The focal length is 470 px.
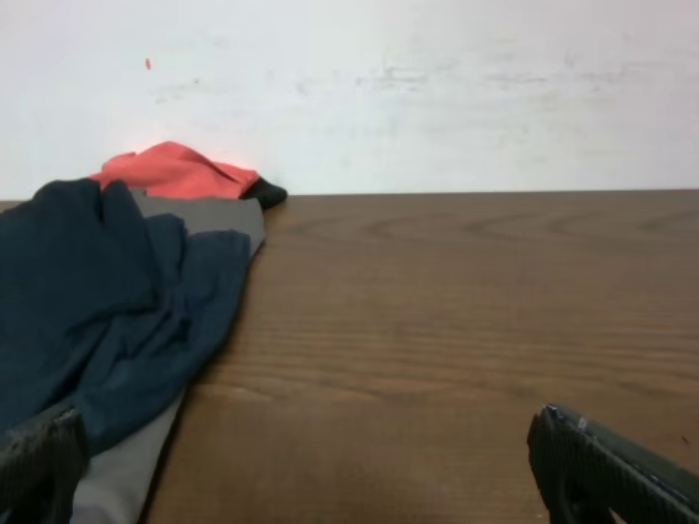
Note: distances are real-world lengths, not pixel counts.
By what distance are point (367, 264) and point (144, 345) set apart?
23.5 cm

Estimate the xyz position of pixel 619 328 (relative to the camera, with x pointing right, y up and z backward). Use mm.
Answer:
(215, -53, -394)

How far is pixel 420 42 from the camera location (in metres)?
0.531

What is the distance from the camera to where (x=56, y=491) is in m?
0.080

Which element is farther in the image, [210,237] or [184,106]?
[184,106]

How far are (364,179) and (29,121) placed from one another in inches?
16.48

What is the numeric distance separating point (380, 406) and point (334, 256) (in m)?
0.198

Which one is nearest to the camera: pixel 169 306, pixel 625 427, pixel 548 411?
pixel 548 411

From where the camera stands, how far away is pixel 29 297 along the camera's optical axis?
1.065 ft

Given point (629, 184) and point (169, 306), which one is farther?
point (629, 184)

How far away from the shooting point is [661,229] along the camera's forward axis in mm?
544

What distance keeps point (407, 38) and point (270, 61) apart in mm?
154

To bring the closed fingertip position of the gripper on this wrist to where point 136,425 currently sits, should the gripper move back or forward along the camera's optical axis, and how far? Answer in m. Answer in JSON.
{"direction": "forward", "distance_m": 0.158}

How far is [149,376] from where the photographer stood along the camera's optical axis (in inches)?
10.56

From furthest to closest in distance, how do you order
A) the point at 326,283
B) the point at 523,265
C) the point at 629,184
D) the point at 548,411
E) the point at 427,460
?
the point at 629,184
the point at 523,265
the point at 326,283
the point at 427,460
the point at 548,411

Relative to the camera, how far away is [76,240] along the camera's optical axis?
38.7cm

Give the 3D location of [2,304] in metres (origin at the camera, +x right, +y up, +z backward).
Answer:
(-0.247, -0.031, -0.316)

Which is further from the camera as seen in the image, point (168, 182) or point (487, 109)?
point (487, 109)

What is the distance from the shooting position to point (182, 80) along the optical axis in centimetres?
53.2

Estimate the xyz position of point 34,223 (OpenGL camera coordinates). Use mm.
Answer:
(-293, 36, -414)

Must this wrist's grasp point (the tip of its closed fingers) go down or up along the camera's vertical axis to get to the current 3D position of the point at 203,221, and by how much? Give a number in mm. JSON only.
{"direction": "up", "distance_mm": 75}

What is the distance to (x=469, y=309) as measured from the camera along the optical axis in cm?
41.2

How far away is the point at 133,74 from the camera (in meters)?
0.525

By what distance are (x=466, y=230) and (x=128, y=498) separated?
41.7 cm

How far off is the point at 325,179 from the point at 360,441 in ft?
1.261

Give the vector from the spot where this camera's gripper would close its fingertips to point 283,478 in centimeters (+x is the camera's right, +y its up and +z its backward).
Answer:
(-2.9, -9.0, -17.2)

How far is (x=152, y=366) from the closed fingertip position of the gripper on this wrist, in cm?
21.4
